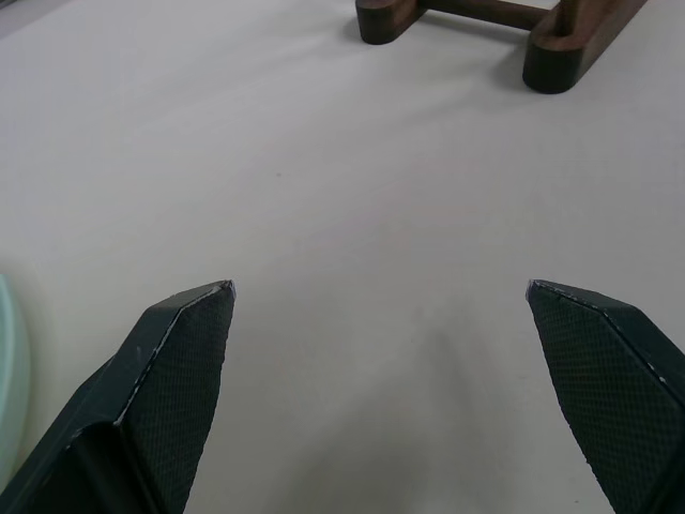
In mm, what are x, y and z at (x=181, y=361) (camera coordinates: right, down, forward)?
(-27, 17, 71)

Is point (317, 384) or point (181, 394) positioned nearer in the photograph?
point (181, 394)

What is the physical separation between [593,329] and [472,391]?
0.048 meters

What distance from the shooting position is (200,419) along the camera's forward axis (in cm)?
7.8

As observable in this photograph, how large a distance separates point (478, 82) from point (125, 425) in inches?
7.74

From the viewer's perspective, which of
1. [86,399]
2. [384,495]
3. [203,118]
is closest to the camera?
[86,399]

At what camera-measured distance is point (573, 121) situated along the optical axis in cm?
17.3

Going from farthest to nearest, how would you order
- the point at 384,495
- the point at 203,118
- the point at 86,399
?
the point at 203,118 > the point at 384,495 > the point at 86,399

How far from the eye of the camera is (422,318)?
134mm

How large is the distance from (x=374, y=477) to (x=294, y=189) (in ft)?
0.377

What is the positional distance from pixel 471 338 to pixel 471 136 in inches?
3.66

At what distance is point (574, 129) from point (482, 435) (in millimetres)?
129

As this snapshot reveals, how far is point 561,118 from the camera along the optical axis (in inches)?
6.88

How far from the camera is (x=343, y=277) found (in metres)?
0.149

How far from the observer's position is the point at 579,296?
0.274 feet

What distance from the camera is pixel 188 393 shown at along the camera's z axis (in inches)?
2.88

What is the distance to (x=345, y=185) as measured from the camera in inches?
6.89

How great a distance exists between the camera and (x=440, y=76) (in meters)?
0.203

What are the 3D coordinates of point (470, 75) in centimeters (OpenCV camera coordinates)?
(6.0, -8.7, 20.0)

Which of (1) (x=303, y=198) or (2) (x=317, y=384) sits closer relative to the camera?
(2) (x=317, y=384)

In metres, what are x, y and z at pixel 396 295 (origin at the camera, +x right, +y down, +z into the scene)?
(0.018, 0.012, 0.141)

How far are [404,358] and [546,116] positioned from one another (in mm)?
123

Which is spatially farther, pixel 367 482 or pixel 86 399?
pixel 367 482
